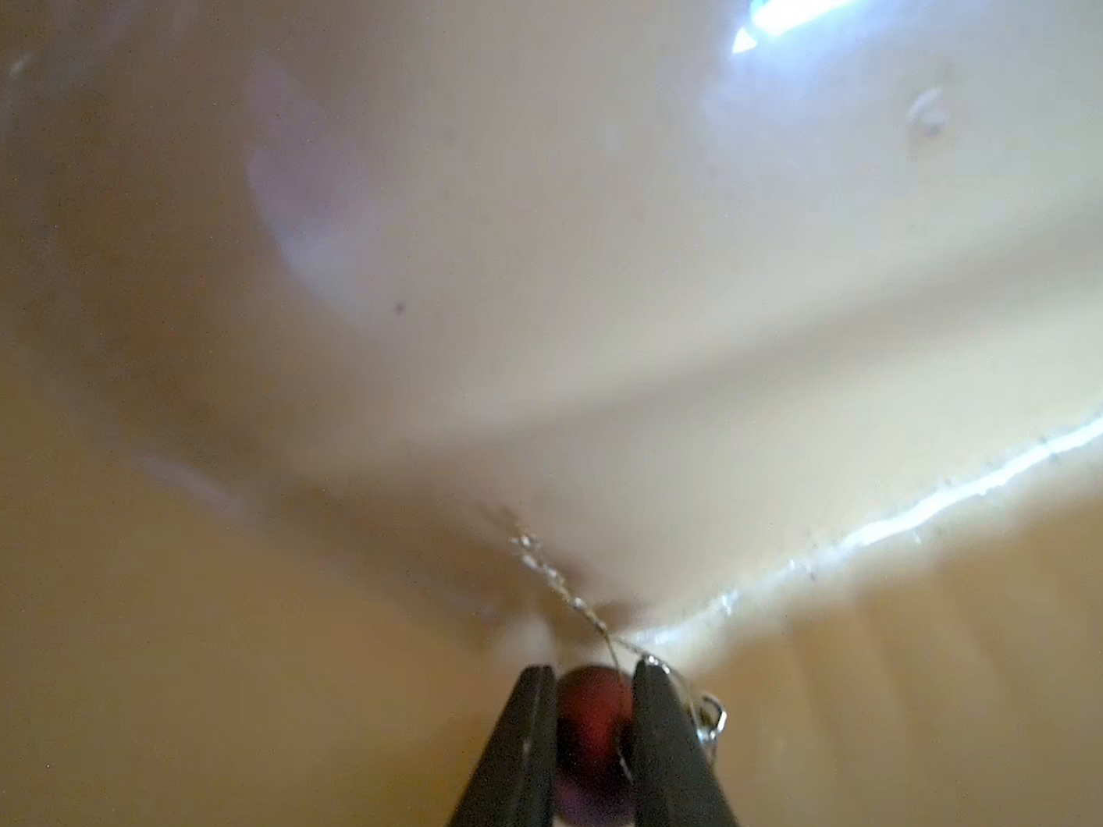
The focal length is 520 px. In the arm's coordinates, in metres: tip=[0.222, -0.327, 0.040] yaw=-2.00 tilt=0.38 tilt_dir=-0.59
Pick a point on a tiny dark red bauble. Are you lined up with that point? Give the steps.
Tiny dark red bauble: pixel (593, 693)
Where the gripper would land: (585, 750)
Offset right in the picture ≈ 0.001 m
Offset up in the picture ≈ 0.016 m
Picture right, in the arm's axes = (cos(yaw), sin(yaw)) = (cos(-2.00), sin(-2.00)) = (-0.416, -0.909)
Picture up, in the arm's axes = (-sin(yaw), cos(yaw)) = (0.909, -0.416)
Move = offset right × picture right + offset up × picture up = 0.001 × (-0.416, -0.909) + 0.016 × (0.909, -0.416) = (0.014, -0.008) m
Goal = tip + move = (0.222, -0.327) + (0.014, -0.008) = (0.236, -0.335) m
Length of the move = √(0.014² + (-0.008)²) = 0.016 m
Lined up (within 0.02 m)? 0.016 < 0.02, so yes
